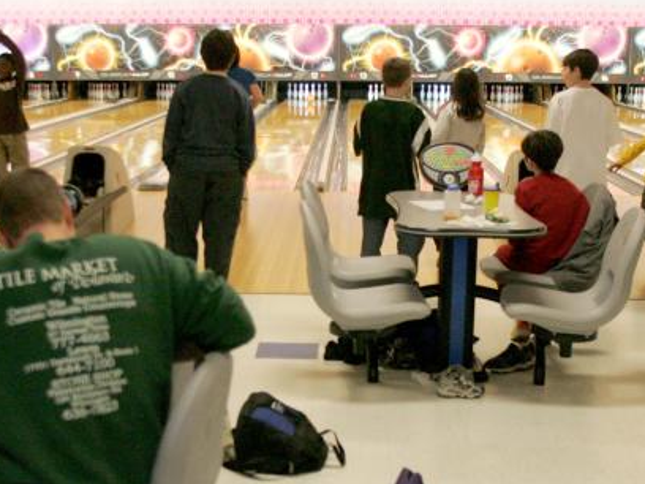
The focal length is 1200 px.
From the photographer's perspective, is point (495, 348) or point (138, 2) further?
point (138, 2)

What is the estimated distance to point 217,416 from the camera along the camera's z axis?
226 centimetres

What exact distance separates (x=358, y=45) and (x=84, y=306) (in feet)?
51.0

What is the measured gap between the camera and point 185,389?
217 cm

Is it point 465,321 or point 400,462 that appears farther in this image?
point 465,321

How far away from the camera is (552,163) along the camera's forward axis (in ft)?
15.5

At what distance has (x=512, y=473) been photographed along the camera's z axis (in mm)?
3596

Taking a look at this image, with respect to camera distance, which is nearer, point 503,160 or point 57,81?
point 503,160

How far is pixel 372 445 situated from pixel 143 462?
1765mm

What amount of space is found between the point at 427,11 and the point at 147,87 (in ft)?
14.0

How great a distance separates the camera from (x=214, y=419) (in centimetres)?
224

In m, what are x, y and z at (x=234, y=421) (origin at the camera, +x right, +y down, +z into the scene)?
(-0.30, 0.61, 4.06)

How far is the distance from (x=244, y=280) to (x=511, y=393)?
2.19 meters

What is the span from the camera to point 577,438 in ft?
12.9

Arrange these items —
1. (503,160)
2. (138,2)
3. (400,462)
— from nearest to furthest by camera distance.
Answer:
(400,462)
(503,160)
(138,2)

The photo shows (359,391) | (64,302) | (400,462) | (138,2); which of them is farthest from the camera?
(138,2)

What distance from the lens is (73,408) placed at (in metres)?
2.05

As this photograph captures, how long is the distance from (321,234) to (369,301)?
38 centimetres

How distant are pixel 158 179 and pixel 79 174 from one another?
9.56 feet

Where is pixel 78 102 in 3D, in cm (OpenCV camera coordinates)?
(-352, -201, 1727)

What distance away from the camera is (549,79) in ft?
57.6

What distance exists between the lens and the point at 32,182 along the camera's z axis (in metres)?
2.25

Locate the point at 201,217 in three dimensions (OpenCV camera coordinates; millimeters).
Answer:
(-528, -105, 5207)
